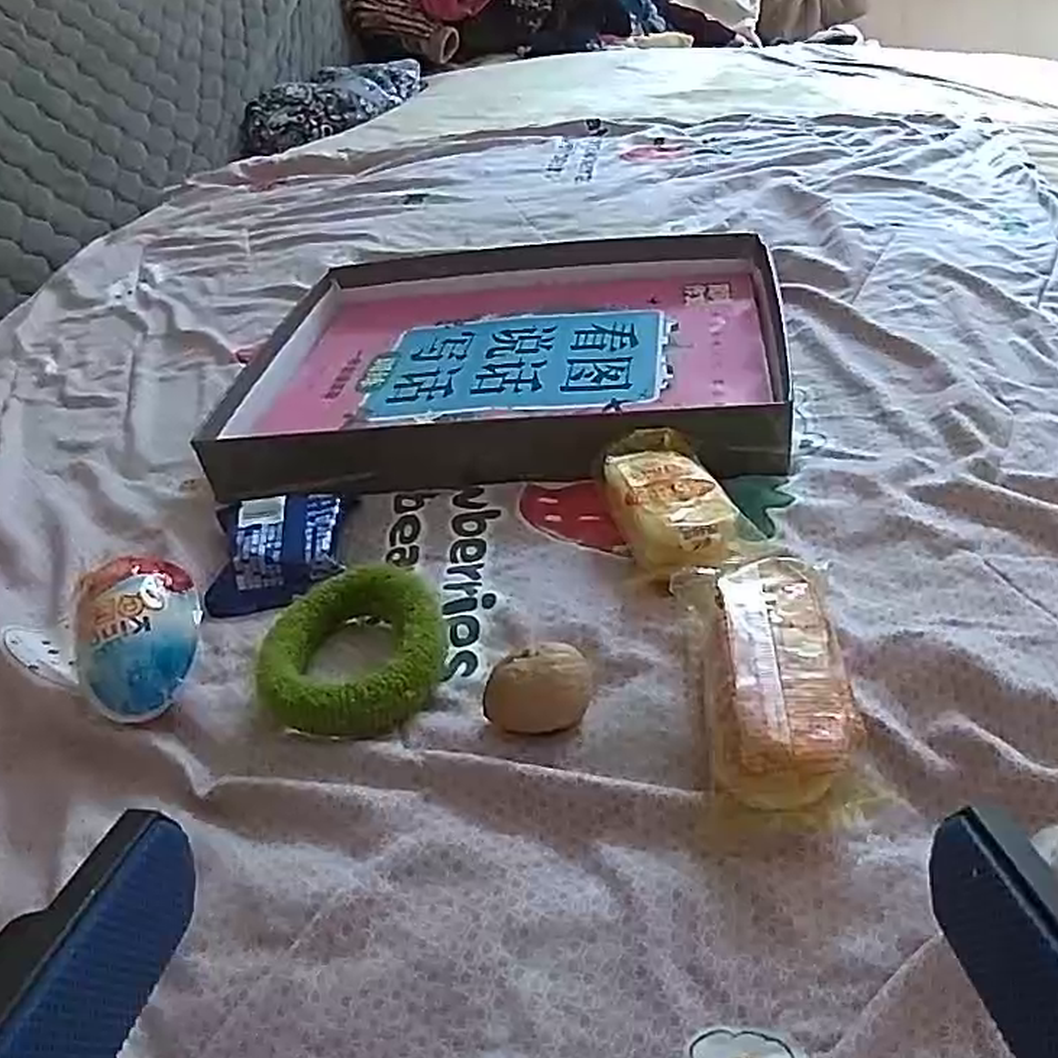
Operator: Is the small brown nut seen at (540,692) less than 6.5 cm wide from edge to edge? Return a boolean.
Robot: True
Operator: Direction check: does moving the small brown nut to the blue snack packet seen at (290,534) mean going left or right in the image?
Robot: Left
